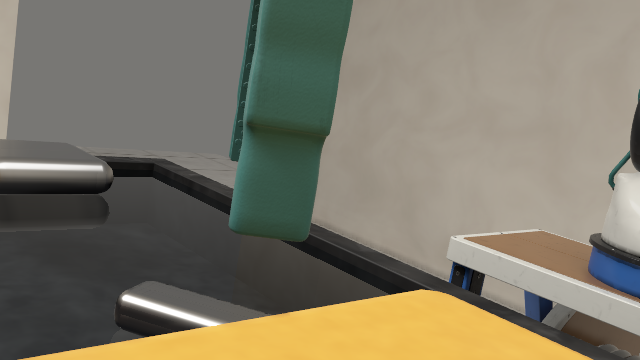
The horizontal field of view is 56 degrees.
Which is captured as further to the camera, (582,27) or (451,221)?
(451,221)

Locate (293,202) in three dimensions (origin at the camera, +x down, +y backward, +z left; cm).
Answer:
(0.6, -15.5, 0.7)

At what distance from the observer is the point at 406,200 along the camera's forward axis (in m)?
3.75

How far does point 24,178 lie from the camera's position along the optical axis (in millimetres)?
535

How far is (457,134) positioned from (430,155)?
221 mm

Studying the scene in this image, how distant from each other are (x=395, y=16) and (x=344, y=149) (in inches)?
36.75

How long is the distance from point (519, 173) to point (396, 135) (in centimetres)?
87.3

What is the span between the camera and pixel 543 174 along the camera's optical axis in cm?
310.2

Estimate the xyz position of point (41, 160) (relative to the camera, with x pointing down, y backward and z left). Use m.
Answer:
(-0.018, -0.552, 0.253)

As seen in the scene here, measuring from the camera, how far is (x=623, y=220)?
0.67 metres

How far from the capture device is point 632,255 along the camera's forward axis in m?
0.66

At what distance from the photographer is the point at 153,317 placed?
1.019ft

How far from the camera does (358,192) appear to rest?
4.04 metres

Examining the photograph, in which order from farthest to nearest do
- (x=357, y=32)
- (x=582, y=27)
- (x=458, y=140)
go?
(x=357, y=32), (x=458, y=140), (x=582, y=27)

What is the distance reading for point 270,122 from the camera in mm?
147

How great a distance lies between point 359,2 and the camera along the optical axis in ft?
13.34

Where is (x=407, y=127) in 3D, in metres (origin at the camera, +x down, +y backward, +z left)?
(-0.324, -3.750, -0.540)

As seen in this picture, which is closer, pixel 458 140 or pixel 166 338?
pixel 166 338

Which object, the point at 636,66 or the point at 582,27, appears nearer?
the point at 636,66

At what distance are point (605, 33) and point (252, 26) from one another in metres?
3.04

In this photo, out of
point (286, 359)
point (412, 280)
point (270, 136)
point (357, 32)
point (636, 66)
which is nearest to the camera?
point (286, 359)

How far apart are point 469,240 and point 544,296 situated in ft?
0.40

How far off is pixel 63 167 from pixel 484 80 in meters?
3.07
